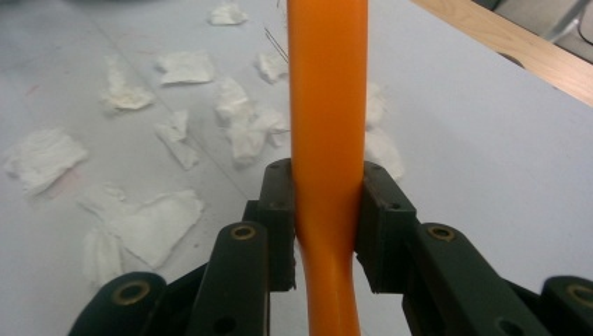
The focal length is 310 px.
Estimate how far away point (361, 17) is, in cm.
7.9
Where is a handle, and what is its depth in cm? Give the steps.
Location: (326, 105)
Edges: (293, 168), (362, 168)
Span in pixels = 362 - 293 = 69 px
Real span: about 2.0 cm
Depth = focal length * real span / span in pixels = 310 * 2.0 / 69 = 9.0 cm
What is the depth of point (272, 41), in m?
0.311
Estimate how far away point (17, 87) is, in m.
0.269
